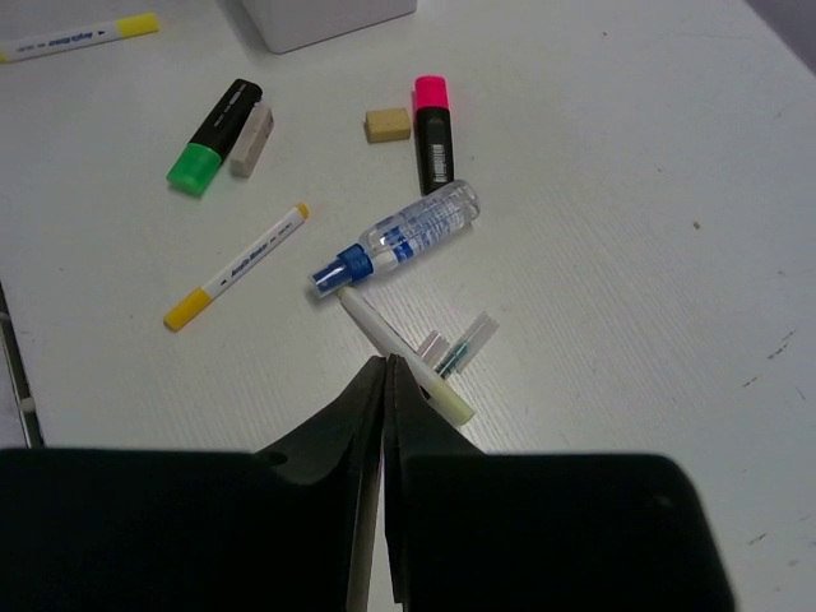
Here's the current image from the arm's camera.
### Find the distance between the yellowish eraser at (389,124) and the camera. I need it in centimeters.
38.7 centimeters

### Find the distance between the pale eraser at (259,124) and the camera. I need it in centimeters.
36.7 centimeters

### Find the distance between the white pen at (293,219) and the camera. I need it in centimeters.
35.4 centimeters

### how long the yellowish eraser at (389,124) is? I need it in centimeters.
3.4 centimeters

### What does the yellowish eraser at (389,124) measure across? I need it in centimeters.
2.4 centimeters

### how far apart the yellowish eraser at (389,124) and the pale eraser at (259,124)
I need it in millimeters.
98 millimeters

